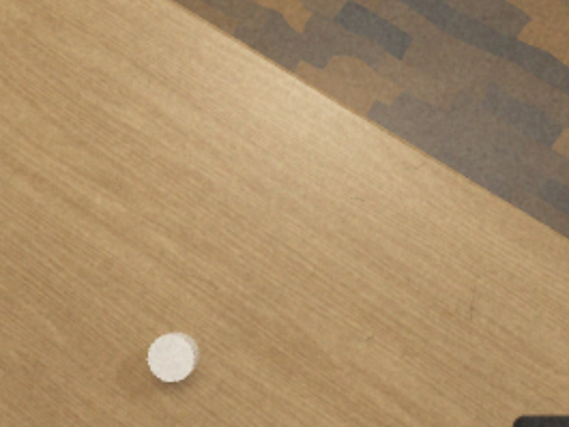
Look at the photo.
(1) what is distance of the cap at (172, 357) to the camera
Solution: 39 cm.
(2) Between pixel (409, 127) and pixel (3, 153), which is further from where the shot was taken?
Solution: Pixel (409, 127), I'd say.
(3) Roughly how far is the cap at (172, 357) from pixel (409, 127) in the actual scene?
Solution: I'd say 72 cm.
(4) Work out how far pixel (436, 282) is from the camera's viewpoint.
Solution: Around 41 cm.
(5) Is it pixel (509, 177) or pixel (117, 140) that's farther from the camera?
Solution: Pixel (509, 177), it's more distant.
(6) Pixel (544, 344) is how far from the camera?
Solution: It's roughly 40 cm from the lens.
